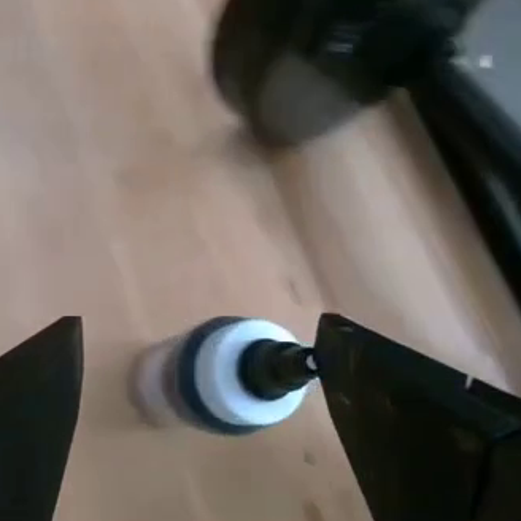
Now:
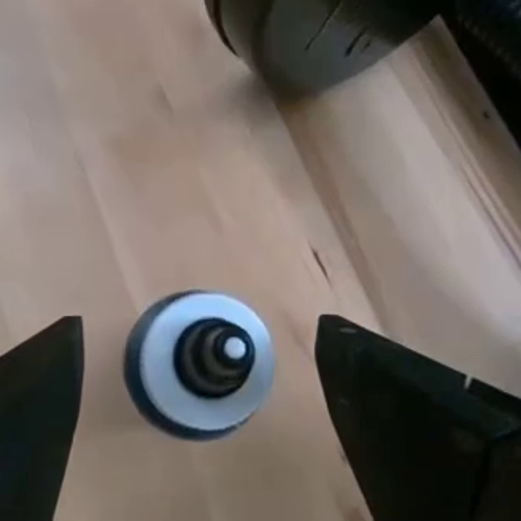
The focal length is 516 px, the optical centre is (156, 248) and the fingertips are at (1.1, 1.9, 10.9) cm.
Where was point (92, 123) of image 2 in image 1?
[101, 157]
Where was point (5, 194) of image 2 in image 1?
[22, 215]
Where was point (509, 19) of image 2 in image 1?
[452, 101]
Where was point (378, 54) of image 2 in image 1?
[349, 115]
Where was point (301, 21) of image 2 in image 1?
[291, 83]
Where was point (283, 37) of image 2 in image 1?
[274, 94]
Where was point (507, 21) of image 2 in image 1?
[451, 102]
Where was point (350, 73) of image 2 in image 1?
[325, 129]
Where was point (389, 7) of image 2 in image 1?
[367, 76]
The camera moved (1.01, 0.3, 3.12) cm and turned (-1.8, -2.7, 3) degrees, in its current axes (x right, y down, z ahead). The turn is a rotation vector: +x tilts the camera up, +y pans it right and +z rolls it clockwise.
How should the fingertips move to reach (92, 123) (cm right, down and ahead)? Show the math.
In image 1: (101, 157)
Lens distortion: small
Without the rotation = (101, 157) rotated by (1.8, 2.7, -3) degrees = (120, 143)
Parallax in x = 120 - 92 = 28 px
Pixels from centre = 120 - 156 = -36 px
Depth = (focal length × move right - pixels from centre × move ahead) / parallax = (516 × 1.01 - (-36) × 3.12) / 28 = (521.16 - (-112.32)) / 28 = 633.48 / 28 = 22.6 cm
Right of the camera = (x - centre x) × depth / focal length = (92 - 156) × 22.6 / 516 = -2.8 cm
Down from the camera = (y - centre y) × depth / focal length = (123 - 248) × 22.6 / 516 = -5.5 cm
Offset = (right, down, depth) - fingertips = (-2.8, -5.5, 22.6) - (1.1, 1.9, 10.9) = (-3.9, -7.4, 11.7) cm
Between the fingers? no
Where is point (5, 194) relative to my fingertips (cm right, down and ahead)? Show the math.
In image 1: (22, 215)
Lens distortion: small
Without the rotation = (22, 215) rotated by (1.8, 2.7, -3) degrees = (45, 206)
Parallax in x = 45 - 5 = 40 px
Pixels from centre = 45 - 156 = -111 px
Depth = (focal length × move right - pixels from centre × move ahead) / parallax = (516 × 1.01 - (-111) × 3.12) / 40 = (521.16 - (-346.32)) / 40 = 867.48 / 40 = 21.7 cm
Right of the camera = (x - centre x) × depth / focal length = (5 - 156) × 21.7 / 516 = -6.4 cm
Down from the camera = (y - centre y) × depth / focal length = (194 - 248) × 21.7 / 516 = -2.3 cm
Offset = (right, down, depth) - fingertips = (-6.4, -2.3, 21.7) - (1.1, 1.9, 10.9) = (-7.5, -4.2, 10.8) cm
Between the fingers? no
